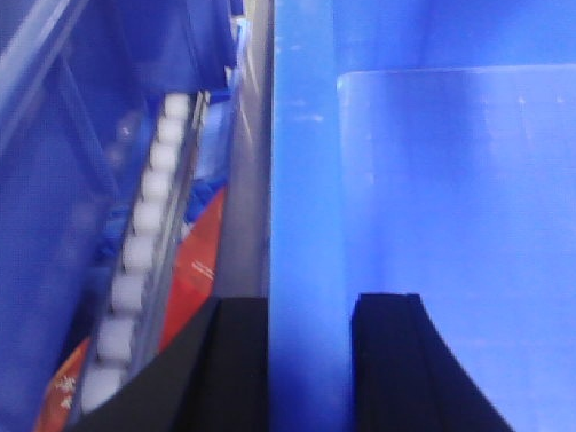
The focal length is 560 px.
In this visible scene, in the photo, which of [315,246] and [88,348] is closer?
[315,246]

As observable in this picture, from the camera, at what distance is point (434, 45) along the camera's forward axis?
30.4cm

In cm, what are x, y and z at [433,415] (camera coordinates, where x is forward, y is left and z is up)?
(8.0, -2.0, -2.7)

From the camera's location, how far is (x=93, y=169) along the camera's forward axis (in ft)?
1.342

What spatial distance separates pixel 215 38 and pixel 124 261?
0.213m

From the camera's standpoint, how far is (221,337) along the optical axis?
0.338 ft

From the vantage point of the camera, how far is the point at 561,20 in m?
0.290

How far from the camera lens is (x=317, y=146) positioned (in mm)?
142

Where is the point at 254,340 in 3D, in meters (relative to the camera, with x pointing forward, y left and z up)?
(0.102, 0.006, -0.022)

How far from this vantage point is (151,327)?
40.6 centimetres

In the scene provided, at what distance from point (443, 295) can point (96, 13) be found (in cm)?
31.4

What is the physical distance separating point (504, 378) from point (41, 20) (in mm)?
293

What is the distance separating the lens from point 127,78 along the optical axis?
487 millimetres

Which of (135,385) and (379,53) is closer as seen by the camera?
(135,385)

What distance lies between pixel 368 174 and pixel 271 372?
0.735 ft

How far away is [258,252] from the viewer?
1.284 ft
